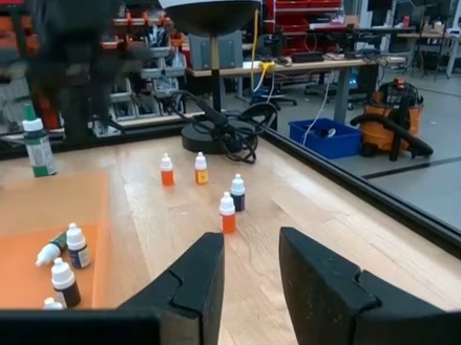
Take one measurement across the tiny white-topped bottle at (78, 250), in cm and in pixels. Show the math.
Physical size ≈ 4.6 cm
Edge pixels: (72, 223), (82, 267)
Size in the image = √((82 − 72)² + (267 − 223)²) = 45 px
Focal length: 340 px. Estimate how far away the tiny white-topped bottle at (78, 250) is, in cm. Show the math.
Depth = focal length × physical size ÷ size in the image = 340 × 4.6 ÷ 45 = 34.8 cm
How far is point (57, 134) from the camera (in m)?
0.681
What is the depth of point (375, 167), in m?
2.510
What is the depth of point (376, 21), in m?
3.605
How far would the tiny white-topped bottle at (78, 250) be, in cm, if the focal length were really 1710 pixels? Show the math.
Depth = focal length × physical size ÷ size in the image = 1710 × 4.6 ÷ 45 = 174.8 cm
